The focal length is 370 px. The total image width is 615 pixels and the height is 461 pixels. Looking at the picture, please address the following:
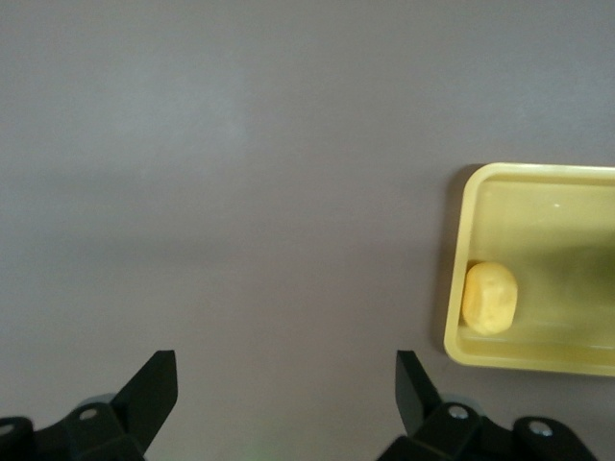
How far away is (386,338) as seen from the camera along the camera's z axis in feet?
1.706

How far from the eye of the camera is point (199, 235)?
20.17 inches

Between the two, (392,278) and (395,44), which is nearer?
(395,44)

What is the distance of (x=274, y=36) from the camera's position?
1.447ft

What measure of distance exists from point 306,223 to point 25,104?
40.9 cm

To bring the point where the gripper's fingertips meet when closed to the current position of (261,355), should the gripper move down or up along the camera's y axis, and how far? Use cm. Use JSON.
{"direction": "down", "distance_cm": 11.6}

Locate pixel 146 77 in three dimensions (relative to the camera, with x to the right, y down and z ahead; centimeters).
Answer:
(-20.8, -20.0, 46.9)

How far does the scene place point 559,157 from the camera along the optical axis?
440 mm

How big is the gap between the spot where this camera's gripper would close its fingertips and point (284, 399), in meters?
0.438

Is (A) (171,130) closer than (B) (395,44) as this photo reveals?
No

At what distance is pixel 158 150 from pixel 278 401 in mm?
403

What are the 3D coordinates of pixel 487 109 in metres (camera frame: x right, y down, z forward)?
(0.209, -0.147, 0.435)

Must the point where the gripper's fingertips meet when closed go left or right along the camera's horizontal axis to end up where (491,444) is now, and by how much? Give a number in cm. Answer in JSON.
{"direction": "right", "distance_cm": 5.9}

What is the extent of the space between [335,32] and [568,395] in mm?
569

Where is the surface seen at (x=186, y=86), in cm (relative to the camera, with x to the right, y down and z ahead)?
(-15.5, -18.6, 46.6)

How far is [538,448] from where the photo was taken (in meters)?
0.089

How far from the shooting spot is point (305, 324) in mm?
527

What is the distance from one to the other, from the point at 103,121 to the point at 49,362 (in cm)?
39.8

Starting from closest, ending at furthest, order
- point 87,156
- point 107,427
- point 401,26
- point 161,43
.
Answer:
1. point 107,427
2. point 401,26
3. point 161,43
4. point 87,156

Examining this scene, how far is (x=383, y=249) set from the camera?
0.491m

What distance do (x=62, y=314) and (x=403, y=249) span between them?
0.520 m

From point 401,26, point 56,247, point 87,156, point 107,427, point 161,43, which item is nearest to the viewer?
point 107,427

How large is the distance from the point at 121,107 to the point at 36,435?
1.543 feet

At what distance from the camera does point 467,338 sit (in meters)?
0.502

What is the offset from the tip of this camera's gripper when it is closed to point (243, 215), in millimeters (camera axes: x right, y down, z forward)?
(-79, -88, 334)

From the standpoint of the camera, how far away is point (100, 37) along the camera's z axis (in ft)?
1.520
